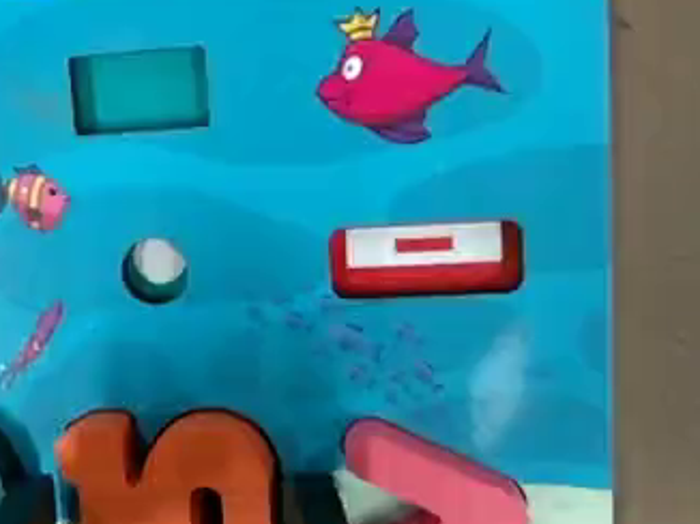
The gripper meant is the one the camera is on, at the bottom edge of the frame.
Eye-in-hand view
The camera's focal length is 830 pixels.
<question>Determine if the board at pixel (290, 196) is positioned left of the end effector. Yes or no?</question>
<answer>No.</answer>
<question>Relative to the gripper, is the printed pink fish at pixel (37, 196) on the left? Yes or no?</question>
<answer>Yes.</answer>
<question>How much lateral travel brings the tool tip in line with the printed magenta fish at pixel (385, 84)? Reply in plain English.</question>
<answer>1.4in right to line up with the printed magenta fish at pixel (385, 84).</answer>
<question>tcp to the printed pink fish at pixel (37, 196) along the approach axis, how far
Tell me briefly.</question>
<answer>About 0.3in along the axis.</answer>
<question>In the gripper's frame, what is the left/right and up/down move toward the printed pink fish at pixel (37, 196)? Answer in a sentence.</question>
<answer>The in-plane displacement from the gripper axis to the printed pink fish at pixel (37, 196) amounts to 1.1in left and 2.3in up.</answer>
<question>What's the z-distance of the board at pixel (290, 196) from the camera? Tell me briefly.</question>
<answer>About 5.9in.</answer>
